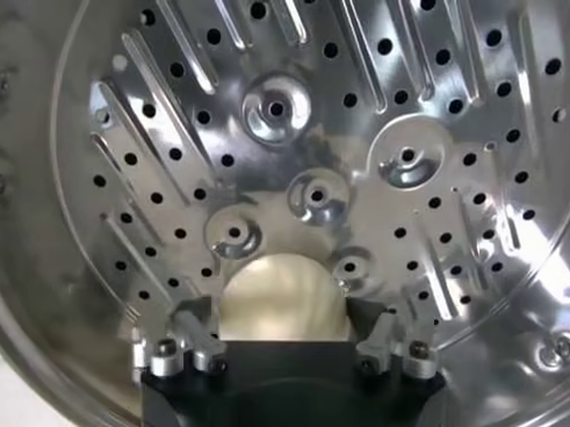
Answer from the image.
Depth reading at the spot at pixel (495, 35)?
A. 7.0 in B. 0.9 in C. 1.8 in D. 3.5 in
A
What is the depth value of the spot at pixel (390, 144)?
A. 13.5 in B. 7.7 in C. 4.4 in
B
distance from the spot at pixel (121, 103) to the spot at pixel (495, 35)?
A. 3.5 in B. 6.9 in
B
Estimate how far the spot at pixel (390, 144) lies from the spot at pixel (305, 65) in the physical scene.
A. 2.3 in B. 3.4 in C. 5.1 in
A
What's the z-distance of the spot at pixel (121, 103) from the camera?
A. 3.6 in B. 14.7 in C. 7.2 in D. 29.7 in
C
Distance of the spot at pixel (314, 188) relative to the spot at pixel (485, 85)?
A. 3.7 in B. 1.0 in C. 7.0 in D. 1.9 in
A
